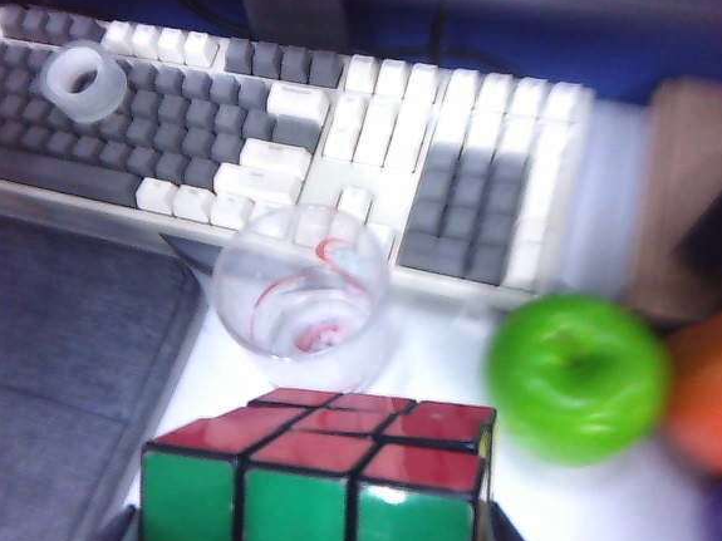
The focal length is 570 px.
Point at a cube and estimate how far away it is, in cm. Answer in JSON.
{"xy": [296, 476], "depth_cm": 9.5}
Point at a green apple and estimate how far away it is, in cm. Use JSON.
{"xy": [578, 373], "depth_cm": 25.5}
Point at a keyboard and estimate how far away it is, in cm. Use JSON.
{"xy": [455, 162], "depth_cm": 33.2}
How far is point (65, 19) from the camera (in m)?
0.38
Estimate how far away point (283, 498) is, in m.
0.10
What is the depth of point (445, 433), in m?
0.11
